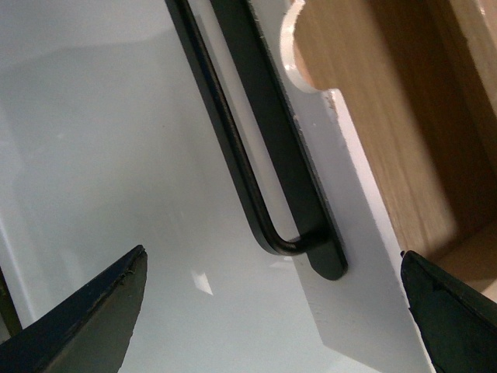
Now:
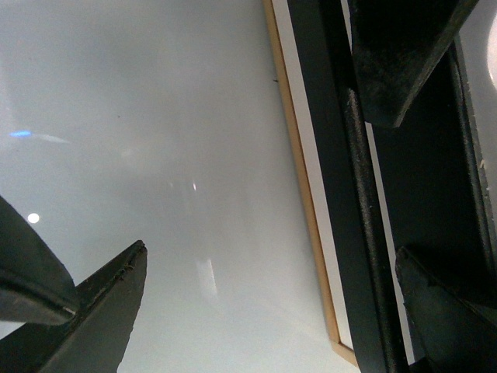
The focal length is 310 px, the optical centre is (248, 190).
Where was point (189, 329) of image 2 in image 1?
[242, 269]
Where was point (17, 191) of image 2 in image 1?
[123, 186]
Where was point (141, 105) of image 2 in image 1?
[188, 122]
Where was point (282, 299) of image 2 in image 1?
hidden
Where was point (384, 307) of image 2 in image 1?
moved
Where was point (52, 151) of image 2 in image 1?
[139, 158]
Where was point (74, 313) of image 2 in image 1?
on the gripper
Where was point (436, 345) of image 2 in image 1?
on the gripper
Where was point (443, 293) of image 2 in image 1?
on the gripper
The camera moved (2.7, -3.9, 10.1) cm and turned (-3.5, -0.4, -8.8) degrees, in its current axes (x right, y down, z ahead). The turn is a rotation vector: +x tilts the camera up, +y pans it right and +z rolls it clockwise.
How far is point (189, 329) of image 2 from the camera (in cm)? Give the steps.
Match in image 1: (242, 269)
Lens distortion: small
Without the rotation = (242, 269) rotated by (3.5, 0.4, 8.8) degrees = (234, 248)
Shift in y = 248 - 329 = -81 px
Pixels from centre = 248 - 190 = 58 px
Depth = (focal length · move down - pixels from centre · move ahead) / shift = (310 · (-3.9) - 58 · 10.1) / (-81) = (-1209 - 585.8) / (-81) = -1794.8 / (-81) = 22.2 cm
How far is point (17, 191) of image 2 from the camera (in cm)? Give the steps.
Match in image 1: (123, 186)
Lens distortion: small
Without the rotation = (123, 186) rotated by (3.5, 0.4, 8.8) degrees = (128, 148)
Shift in x = 128 - 17 = 111 px
Pixels from centre = 128 - 248 = -120 px
Depth = (focal length · move right - pixels from centre · move ahead) / shift = (310 · 2.7 - (-120) · 10.1) / 111 = (837 - (-1212)) / 111 = 2049 / 111 = 18.5 cm
